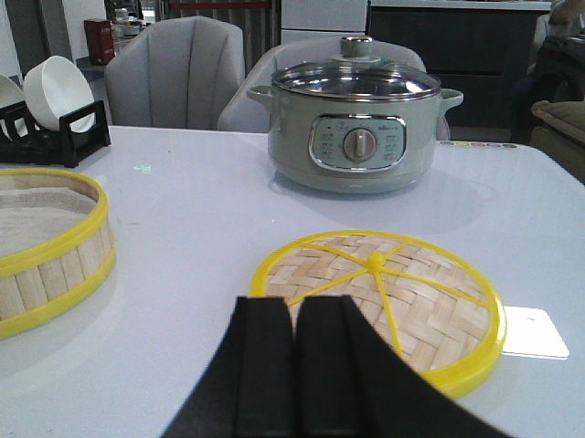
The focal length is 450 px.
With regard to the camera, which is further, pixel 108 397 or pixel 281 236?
pixel 281 236

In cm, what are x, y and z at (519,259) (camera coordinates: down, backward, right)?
(5.5, -48.7, 24.7)

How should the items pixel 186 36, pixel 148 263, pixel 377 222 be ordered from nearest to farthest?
1. pixel 148 263
2. pixel 377 222
3. pixel 186 36

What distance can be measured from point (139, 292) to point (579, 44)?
2.065 m

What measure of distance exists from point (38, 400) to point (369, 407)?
31.7 centimetres

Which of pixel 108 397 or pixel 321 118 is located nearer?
pixel 108 397

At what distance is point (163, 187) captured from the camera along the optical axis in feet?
2.103

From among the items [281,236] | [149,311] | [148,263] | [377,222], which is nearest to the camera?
[149,311]

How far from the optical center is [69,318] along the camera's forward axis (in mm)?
385

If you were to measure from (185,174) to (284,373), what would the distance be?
0.627 m

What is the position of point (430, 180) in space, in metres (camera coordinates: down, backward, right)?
(-0.043, -0.688, 0.214)

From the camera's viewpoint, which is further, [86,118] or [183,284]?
[86,118]

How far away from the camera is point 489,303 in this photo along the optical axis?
382 mm

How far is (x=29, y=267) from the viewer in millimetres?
358

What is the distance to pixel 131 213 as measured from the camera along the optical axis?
1.854 feet

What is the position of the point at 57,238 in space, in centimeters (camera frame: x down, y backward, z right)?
(2.5, -37.4, -19.1)

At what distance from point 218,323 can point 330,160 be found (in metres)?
0.269

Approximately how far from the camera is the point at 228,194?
62.3 centimetres

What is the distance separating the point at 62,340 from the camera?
0.362 meters

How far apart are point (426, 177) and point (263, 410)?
0.662 meters

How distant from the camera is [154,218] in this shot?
554 mm

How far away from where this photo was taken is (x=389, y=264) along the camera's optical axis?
0.401 m

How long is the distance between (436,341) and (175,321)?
0.691 feet
